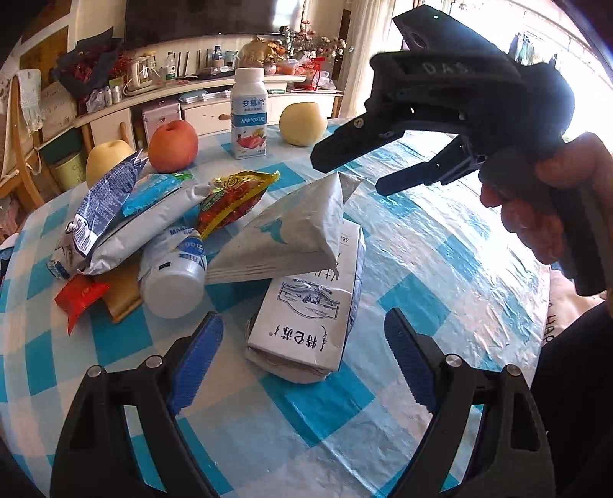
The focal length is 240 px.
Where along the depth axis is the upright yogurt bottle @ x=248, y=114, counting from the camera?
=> 29 cm.
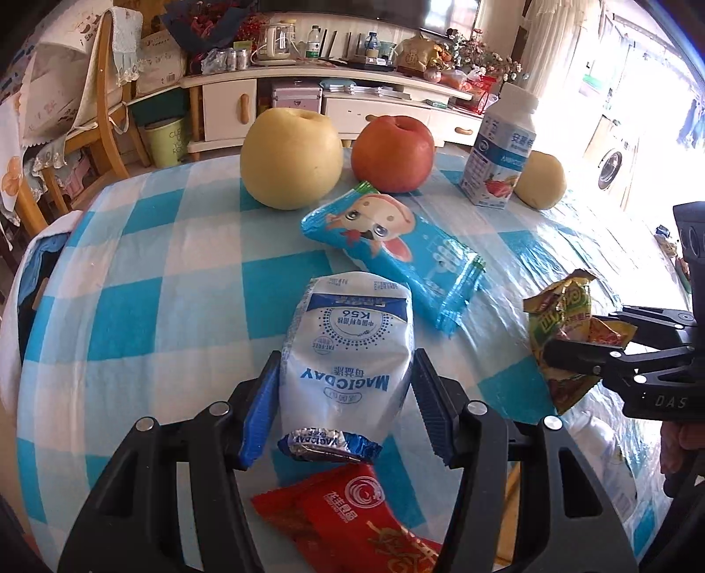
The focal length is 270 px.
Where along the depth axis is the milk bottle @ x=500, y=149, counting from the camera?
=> 20 cm.
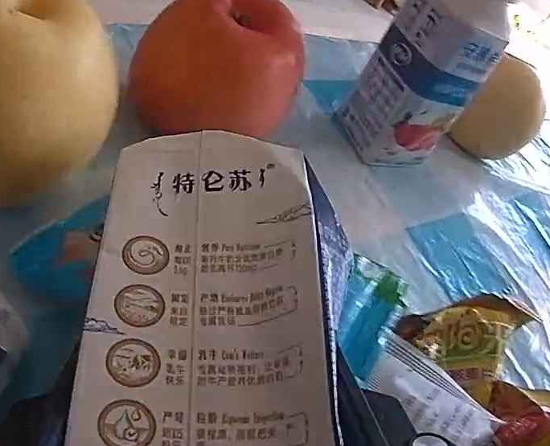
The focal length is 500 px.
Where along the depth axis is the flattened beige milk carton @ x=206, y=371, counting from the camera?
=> 8 cm.
